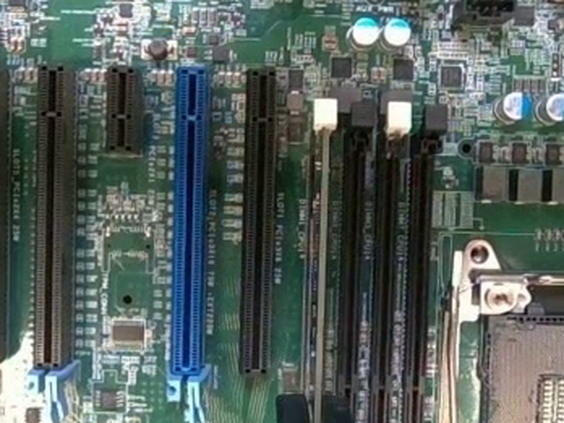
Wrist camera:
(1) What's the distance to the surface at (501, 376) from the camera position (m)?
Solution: ~0.197 meters
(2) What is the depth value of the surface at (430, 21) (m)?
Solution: ~0.197 meters
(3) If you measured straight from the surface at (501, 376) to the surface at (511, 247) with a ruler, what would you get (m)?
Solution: ~0.040 meters
